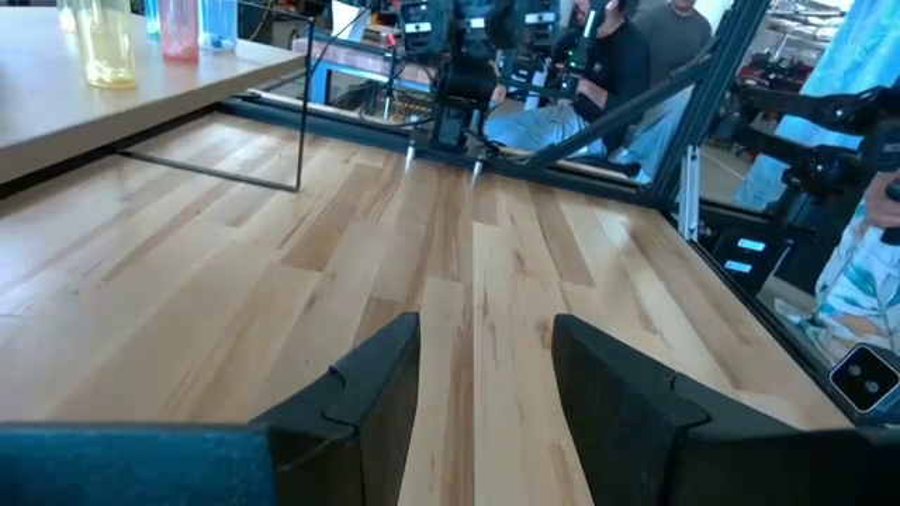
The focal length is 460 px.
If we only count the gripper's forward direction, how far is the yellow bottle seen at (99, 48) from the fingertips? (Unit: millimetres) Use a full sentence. Looking down the gripper's axis, the fingertips are behind the yellow bottle seen at (99, 48) by 145 mm.
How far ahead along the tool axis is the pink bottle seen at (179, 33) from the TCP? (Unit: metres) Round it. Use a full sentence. The along-axis distance from the fingertips to the pink bottle seen at (179, 33) works out to 0.24 m.
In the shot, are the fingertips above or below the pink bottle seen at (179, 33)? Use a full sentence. In the shot, the fingertips are below the pink bottle seen at (179, 33).
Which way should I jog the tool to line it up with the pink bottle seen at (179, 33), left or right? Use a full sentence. Compared with the jaws, the pink bottle seen at (179, 33) is off to the left.
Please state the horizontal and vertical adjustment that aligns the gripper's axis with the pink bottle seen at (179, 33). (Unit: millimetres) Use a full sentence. The in-plane displacement from the gripper axis to the pink bottle seen at (179, 33) amounts to 197 mm left and 94 mm up.
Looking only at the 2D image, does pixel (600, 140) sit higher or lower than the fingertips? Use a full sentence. In the 2D image, pixel (600, 140) appears higher than the fingertips.
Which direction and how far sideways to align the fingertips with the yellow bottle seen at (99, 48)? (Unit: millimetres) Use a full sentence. To be in line with the yellow bottle seen at (99, 48), the fingertips should slide 184 mm left.
